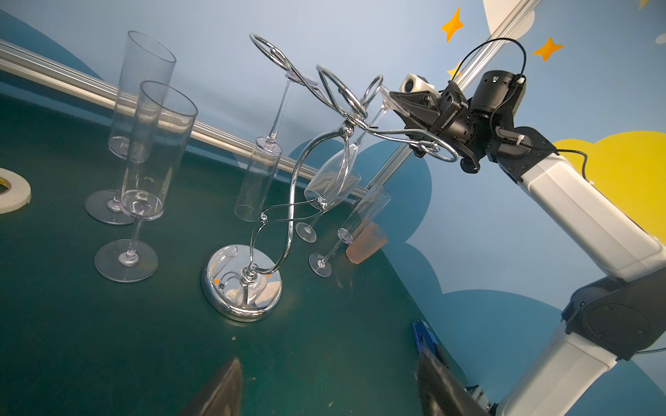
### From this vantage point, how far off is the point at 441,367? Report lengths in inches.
3.3 inches, roughly.

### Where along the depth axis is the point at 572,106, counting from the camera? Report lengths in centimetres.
61.1 centimetres from the camera.

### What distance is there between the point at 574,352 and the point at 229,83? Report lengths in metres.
They're about 0.750 metres apart.

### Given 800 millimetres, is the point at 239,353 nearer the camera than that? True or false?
true

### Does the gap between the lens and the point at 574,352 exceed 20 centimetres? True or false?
true

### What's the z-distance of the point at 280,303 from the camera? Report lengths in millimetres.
446 millimetres from the camera.

